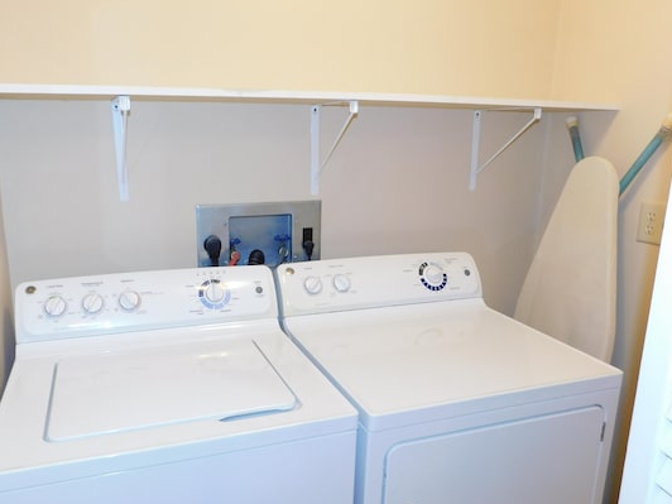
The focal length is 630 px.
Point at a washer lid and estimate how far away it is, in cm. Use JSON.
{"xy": [162, 389], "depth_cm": 134.4}
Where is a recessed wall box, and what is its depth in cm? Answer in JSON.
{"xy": [259, 233], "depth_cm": 196.7}
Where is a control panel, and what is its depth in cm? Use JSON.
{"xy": [142, 301], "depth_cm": 160.7}
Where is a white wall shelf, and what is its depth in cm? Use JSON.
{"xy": [267, 97], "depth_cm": 163.5}
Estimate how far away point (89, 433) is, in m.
1.184
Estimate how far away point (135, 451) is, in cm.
114.6
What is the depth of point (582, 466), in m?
1.482
